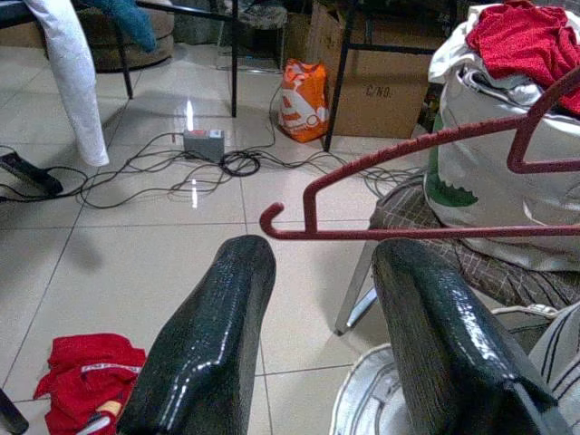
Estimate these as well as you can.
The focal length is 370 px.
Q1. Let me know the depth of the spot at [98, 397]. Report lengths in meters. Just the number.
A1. 0.722

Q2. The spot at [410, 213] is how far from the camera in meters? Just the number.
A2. 0.718

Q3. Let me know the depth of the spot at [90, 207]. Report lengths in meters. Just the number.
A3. 1.172

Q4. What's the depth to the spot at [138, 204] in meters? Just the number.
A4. 1.215

